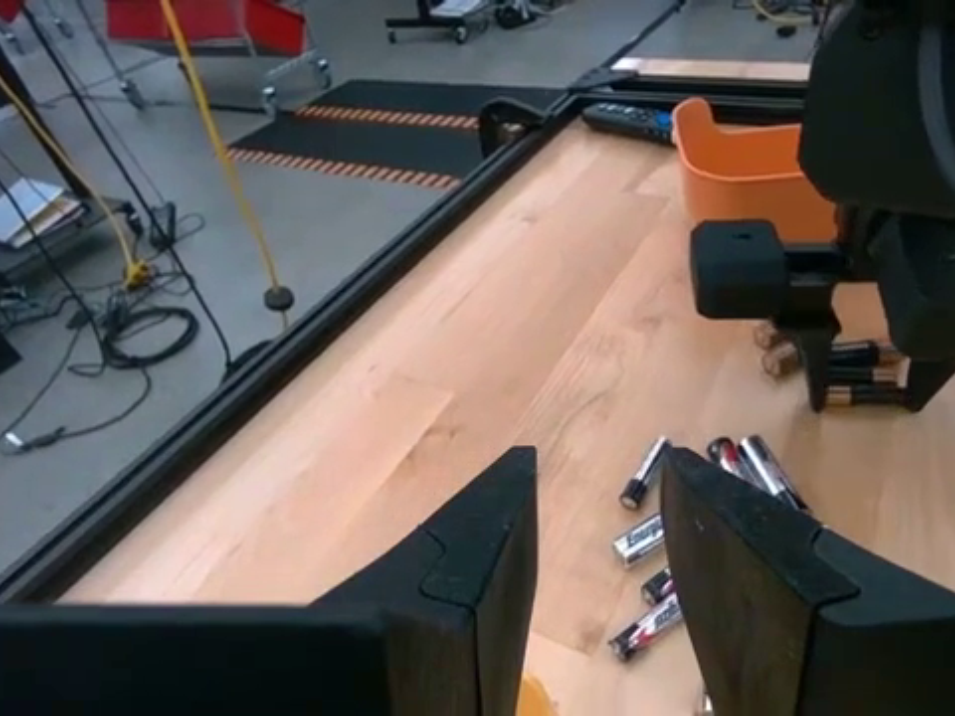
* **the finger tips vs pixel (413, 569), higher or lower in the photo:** higher
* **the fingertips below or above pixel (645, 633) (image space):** above
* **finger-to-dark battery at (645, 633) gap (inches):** 6.9
